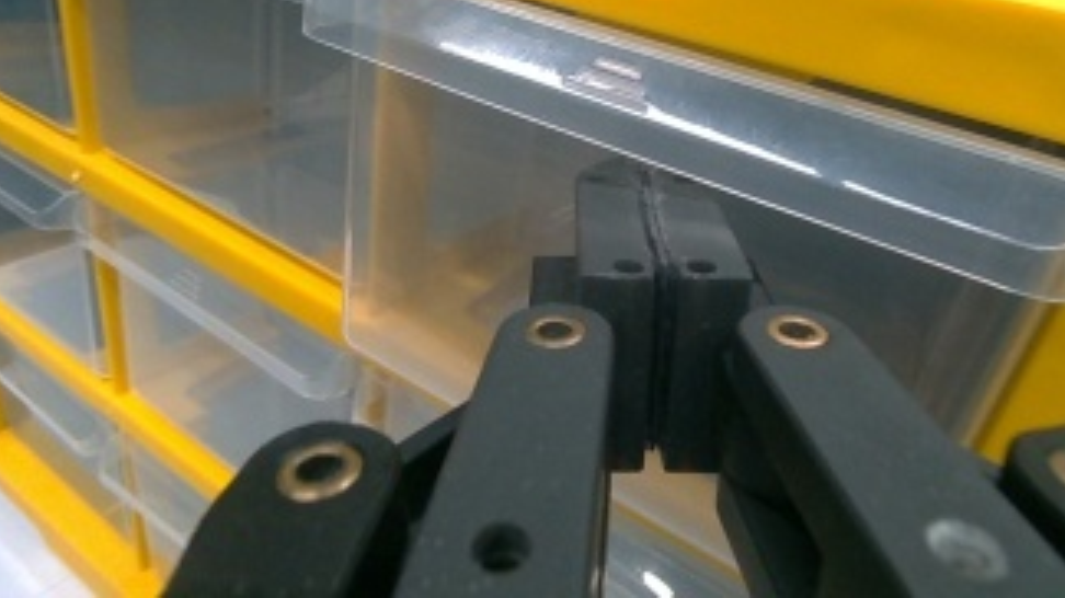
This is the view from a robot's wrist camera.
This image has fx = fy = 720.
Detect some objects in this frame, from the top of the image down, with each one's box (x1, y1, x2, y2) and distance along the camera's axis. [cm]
clear plastic drawer: [85, 214, 358, 467]; 21.8 cm
clear plastic drawer: [99, 434, 210, 578]; 25.3 cm

